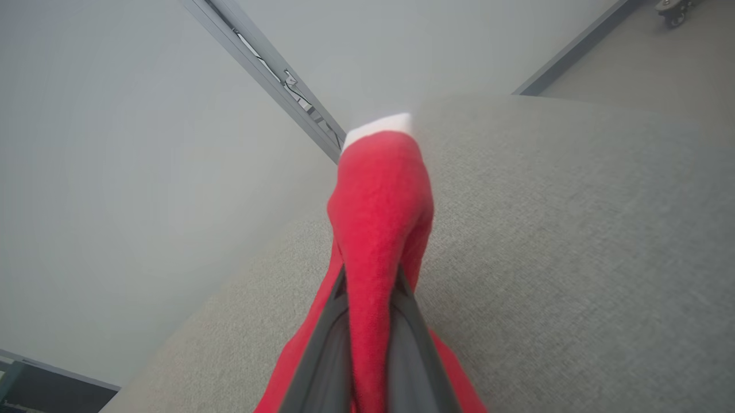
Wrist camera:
Between the point at <595, 292> and the cushion @ <574, 258>, what's the distance? I need it in cm.

2

Between the point at <667, 132> and the point at <208, 111>, what's the distance? I need it in cm.

69

Between the point at <429, 155> and the point at <471, 65>, what's the distance? I need it in cm.

55

Between the point at <359, 73> and the point at <202, 215>, what's the distance? I need it in cm.

50

